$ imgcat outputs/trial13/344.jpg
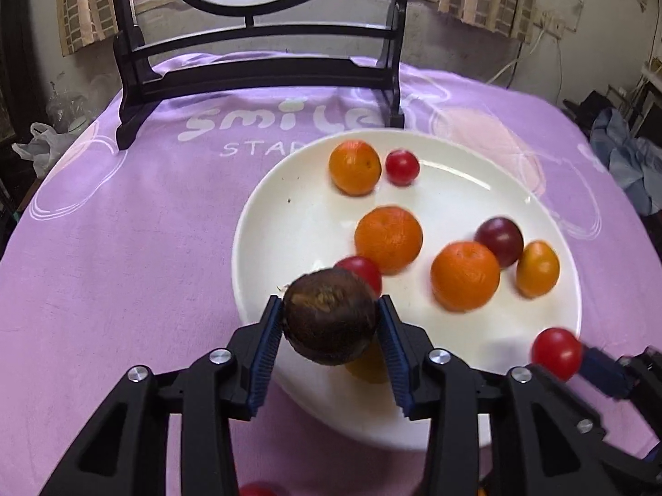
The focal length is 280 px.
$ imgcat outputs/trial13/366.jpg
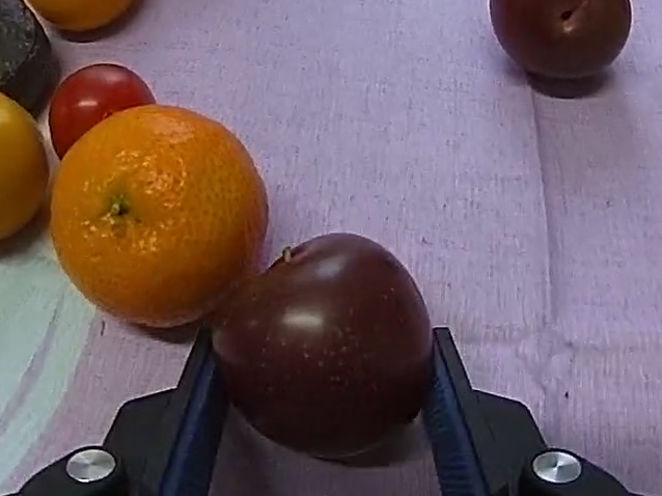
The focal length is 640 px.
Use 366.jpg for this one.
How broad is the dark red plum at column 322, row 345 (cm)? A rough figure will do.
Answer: 4 centimeters.
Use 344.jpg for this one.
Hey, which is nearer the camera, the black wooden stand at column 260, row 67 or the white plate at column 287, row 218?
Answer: The white plate.
